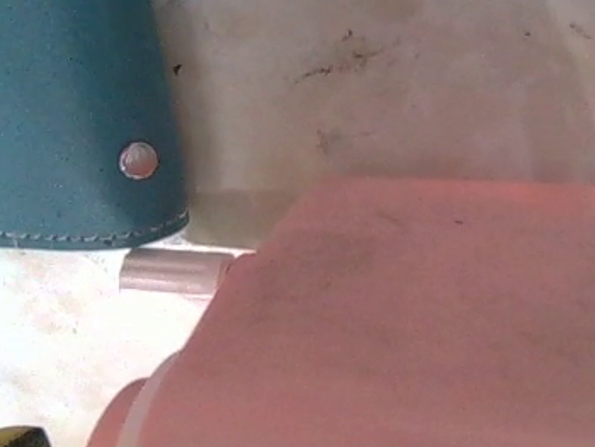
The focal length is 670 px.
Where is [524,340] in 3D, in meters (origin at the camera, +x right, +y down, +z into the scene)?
(0.023, 0.012, 0.067)

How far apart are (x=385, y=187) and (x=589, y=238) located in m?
0.037

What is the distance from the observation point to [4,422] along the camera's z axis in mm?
177

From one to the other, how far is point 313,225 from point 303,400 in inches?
1.57

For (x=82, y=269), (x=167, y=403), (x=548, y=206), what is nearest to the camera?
(x=167, y=403)

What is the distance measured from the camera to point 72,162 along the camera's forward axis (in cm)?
12.7

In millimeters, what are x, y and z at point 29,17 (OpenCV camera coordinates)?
(-46, -36, 120)

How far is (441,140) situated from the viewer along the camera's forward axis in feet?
0.397

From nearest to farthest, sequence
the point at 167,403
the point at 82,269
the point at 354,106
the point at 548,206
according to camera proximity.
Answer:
1. the point at 167,403
2. the point at 548,206
3. the point at 354,106
4. the point at 82,269

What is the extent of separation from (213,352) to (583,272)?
0.147 ft

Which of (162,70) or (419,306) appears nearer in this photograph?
(419,306)

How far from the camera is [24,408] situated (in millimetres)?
173

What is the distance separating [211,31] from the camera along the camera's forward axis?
4.91 inches

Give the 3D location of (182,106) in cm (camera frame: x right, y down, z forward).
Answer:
(-2.2, -2.3, 13.2)

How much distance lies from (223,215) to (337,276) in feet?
0.195

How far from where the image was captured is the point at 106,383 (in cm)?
16.3

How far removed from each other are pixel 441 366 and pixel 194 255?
7.5 centimetres

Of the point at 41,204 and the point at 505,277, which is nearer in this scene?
the point at 505,277

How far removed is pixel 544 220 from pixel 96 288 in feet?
0.331

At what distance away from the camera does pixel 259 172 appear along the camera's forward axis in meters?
0.133

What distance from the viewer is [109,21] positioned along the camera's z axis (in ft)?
0.383

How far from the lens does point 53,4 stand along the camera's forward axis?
0.387 ft

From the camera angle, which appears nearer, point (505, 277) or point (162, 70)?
point (505, 277)
